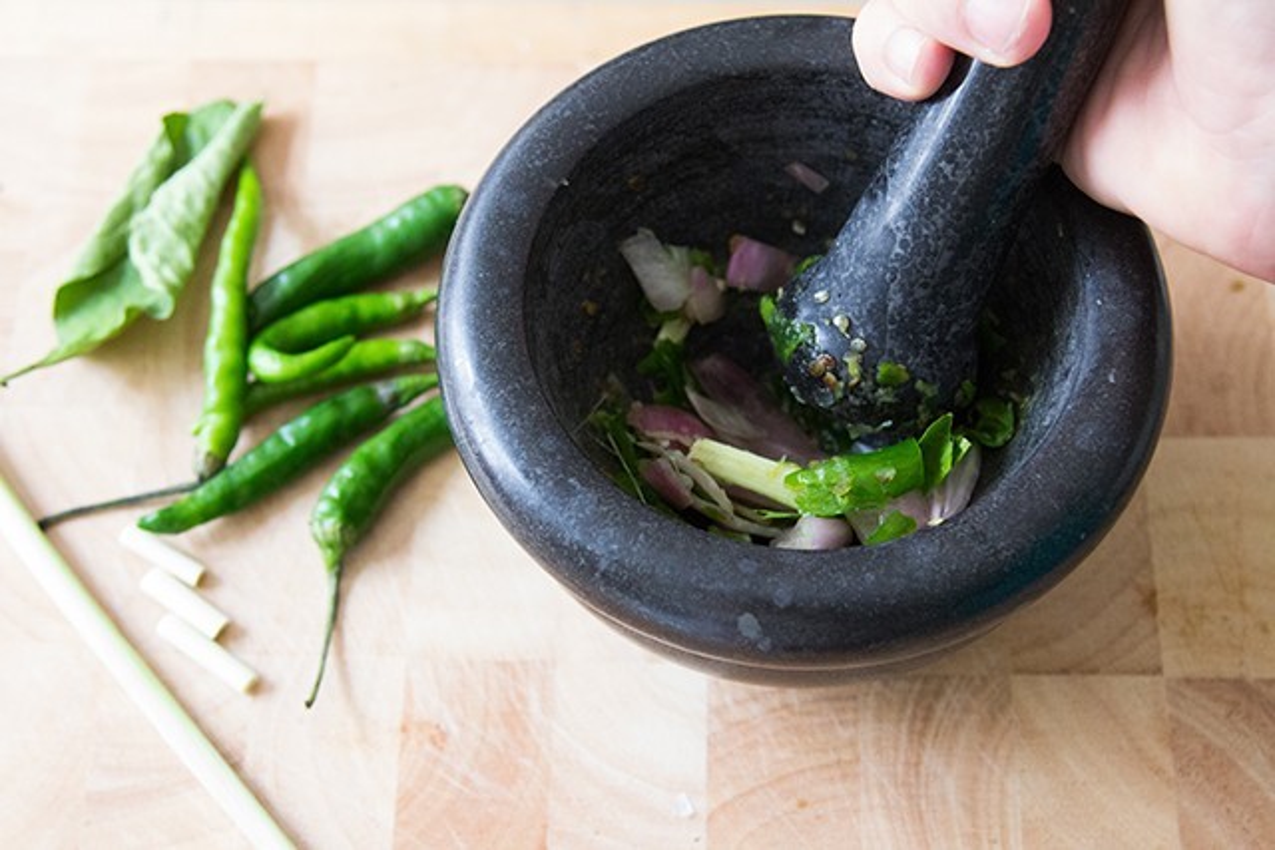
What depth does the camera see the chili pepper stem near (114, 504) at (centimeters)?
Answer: 66.3 centimeters
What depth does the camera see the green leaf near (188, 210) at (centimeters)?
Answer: 69.2 centimeters
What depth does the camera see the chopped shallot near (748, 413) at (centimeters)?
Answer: 64.4 centimeters
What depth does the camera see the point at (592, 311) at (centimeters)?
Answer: 62.8 centimeters
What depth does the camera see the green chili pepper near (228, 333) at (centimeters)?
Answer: 67.3 centimeters
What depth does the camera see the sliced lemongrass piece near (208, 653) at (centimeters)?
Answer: 64.2 centimeters
